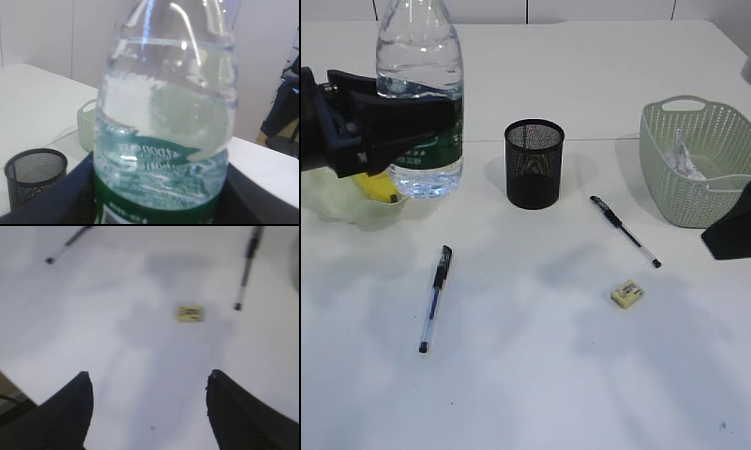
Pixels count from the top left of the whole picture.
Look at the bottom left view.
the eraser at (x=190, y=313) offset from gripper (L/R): 6 centimeters to the right
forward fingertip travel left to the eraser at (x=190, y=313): 20 centimeters
